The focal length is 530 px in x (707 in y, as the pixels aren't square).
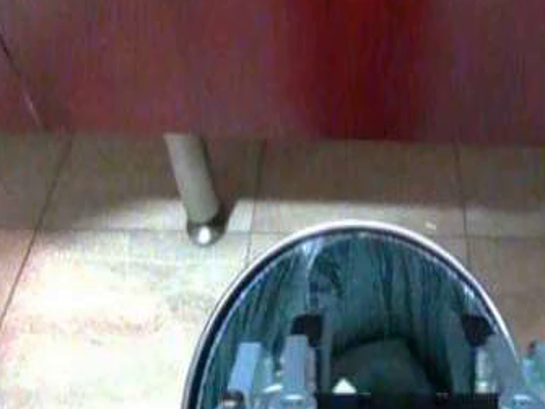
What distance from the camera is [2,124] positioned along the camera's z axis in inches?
24.35

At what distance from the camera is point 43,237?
2.668 ft

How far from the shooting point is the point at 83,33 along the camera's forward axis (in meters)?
0.526

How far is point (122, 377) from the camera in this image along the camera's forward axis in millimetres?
700

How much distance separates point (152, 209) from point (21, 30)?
1.039 feet

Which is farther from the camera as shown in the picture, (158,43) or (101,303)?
(101,303)

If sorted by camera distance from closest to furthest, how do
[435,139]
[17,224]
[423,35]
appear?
[423,35] < [435,139] < [17,224]

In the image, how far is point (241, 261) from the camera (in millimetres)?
759

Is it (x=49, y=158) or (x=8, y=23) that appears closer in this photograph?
(x=8, y=23)

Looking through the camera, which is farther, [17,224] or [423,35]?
[17,224]

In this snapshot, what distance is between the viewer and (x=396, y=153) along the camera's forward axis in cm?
80.4

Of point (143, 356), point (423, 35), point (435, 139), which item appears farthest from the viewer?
point (143, 356)

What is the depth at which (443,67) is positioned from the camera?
49.4cm

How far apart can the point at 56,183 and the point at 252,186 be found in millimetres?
294

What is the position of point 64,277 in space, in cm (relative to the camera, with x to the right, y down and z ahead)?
(-27.4, 7.2, 77.8)

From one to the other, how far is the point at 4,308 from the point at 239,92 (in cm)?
42.4

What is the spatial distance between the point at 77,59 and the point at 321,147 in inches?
15.15

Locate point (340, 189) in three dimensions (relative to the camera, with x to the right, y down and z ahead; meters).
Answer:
(0.104, -0.016, 0.792)

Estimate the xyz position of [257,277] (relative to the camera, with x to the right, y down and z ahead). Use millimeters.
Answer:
(-9, 42, 420)

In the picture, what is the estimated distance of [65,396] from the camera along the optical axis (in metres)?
0.697

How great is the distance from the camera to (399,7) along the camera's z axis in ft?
1.510

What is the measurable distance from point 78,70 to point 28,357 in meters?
0.314

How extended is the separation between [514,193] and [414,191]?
0.153 metres
